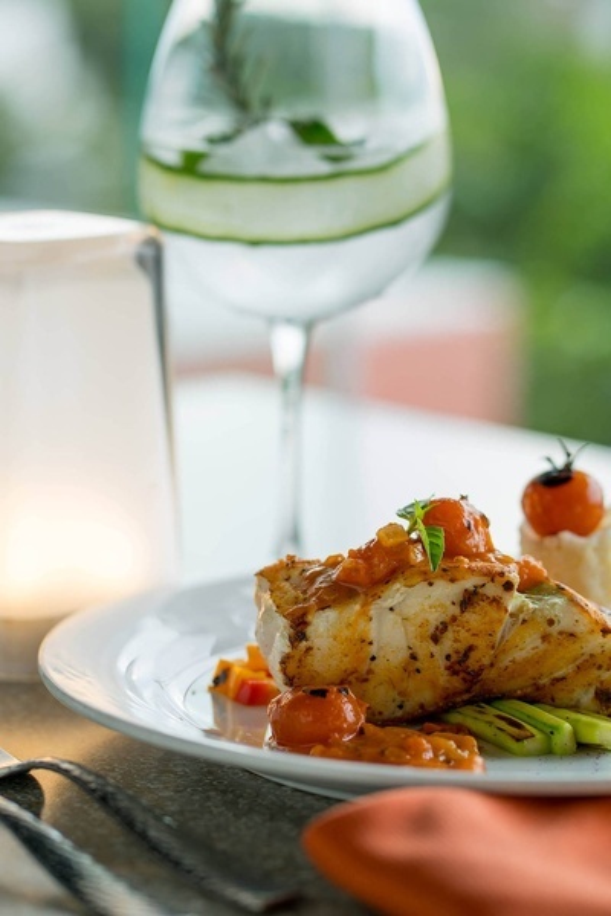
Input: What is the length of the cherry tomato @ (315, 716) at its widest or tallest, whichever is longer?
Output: 2.5 cm
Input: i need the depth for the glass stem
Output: 77.9 cm
